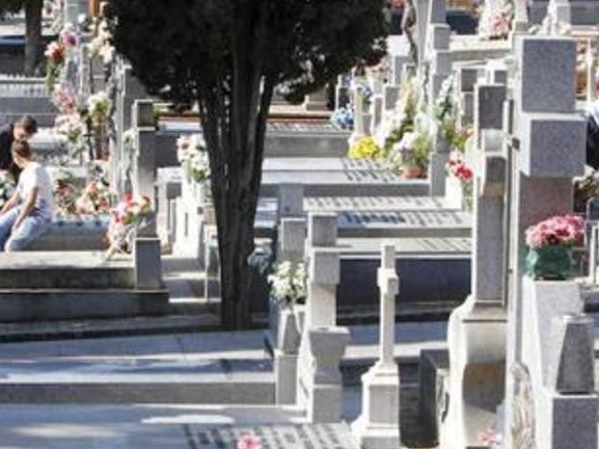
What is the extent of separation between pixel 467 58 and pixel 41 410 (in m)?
24.0

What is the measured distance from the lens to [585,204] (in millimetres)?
22642

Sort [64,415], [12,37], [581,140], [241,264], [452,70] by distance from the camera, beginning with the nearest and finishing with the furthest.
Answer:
[581,140] → [64,415] → [241,264] → [452,70] → [12,37]

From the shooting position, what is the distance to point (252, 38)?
20009 millimetres

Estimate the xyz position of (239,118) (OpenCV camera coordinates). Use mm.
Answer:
(-404, -720, 20300)

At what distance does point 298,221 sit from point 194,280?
14.8 ft

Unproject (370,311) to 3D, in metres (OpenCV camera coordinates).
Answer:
(0.49, 0.59, 20.47)

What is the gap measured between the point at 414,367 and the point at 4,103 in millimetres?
16673

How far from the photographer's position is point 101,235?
73.3 ft

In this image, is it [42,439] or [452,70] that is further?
[452,70]

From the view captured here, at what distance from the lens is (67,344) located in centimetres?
1974

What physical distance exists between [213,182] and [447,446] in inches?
208

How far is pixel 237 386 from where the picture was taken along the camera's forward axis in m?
17.6

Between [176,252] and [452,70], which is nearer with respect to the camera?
[176,252]

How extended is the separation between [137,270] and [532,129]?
7132mm

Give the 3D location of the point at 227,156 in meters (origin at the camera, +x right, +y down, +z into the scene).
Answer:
(-0.49, -0.46, 20.39)

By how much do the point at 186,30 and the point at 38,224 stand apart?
2.69 metres

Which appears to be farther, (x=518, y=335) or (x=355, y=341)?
(x=355, y=341)

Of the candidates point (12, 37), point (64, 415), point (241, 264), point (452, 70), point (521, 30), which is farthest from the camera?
point (12, 37)

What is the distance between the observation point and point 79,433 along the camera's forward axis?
638 inches

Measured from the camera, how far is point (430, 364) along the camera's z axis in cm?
1705

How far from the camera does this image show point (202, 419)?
1686 centimetres

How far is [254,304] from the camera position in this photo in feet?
67.9
